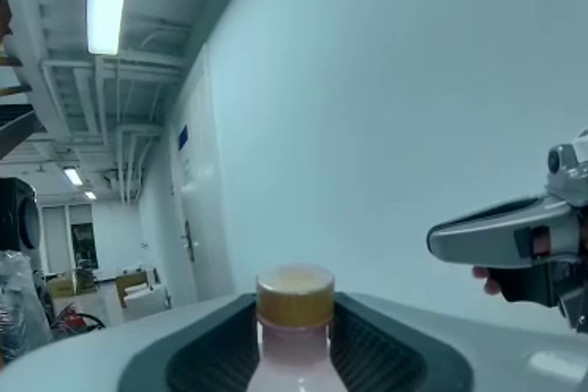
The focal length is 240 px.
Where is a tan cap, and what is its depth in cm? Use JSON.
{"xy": [296, 297], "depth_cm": 8.2}
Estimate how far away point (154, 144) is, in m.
2.750
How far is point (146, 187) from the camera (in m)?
3.454
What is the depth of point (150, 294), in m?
3.022
